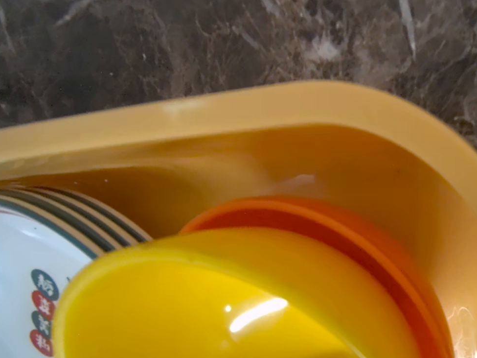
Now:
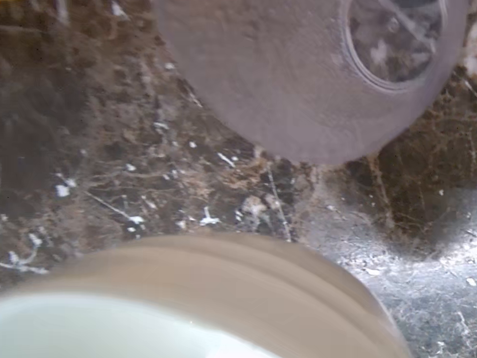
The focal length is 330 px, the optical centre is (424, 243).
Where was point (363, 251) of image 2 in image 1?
out of view
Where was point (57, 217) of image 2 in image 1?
out of view
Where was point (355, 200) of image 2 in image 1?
out of view
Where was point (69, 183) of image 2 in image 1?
out of view
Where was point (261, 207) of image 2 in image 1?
out of view
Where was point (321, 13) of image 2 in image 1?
out of view
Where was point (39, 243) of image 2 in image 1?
out of view
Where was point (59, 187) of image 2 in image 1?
out of view
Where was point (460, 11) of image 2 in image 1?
out of view
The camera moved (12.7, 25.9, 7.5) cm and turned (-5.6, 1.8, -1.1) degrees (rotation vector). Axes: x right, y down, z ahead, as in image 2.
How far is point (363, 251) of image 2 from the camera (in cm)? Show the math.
Same point in image 1: out of view, so can't triangulate
Depth: about 18.7 cm
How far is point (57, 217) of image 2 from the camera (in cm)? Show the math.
Same point in image 1: out of view, so can't triangulate
Depth: about 23.0 cm
